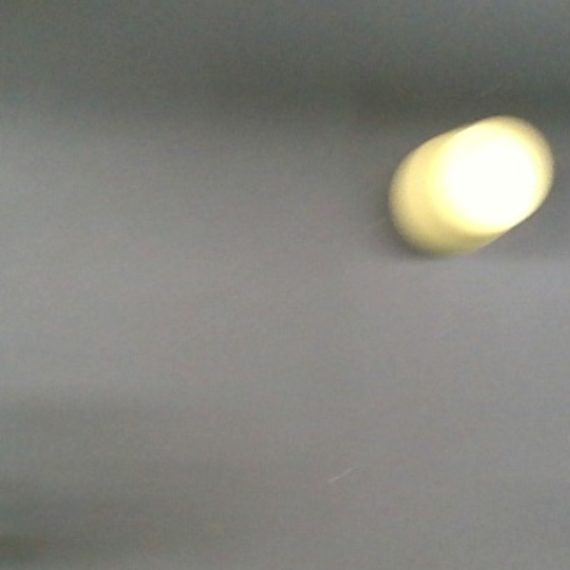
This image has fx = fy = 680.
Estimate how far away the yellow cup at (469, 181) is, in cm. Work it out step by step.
Physical size ≈ 6.2 cm
Edges: (445, 133), (497, 238)
Size in the image = √((497 - 445)² + (238 - 133)²) = 117 px
Depth = focal length · physical size / size in the image = 680 · 6.2 / 117 = 36.0 cm
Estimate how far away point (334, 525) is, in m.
0.472
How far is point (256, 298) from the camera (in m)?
0.447
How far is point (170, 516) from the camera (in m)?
0.471
